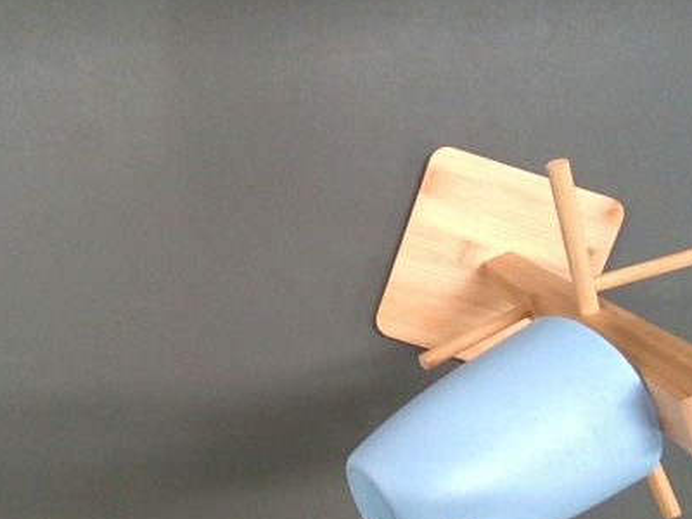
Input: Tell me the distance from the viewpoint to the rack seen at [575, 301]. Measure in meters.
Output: 0.367 m
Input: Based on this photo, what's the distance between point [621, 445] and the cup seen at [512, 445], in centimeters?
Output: 4.1 cm
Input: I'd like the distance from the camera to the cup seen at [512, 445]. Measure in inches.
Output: 9.7 in
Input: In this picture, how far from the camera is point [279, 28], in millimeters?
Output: 549 mm
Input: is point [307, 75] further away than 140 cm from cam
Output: no
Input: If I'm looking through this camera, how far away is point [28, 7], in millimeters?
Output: 543 mm
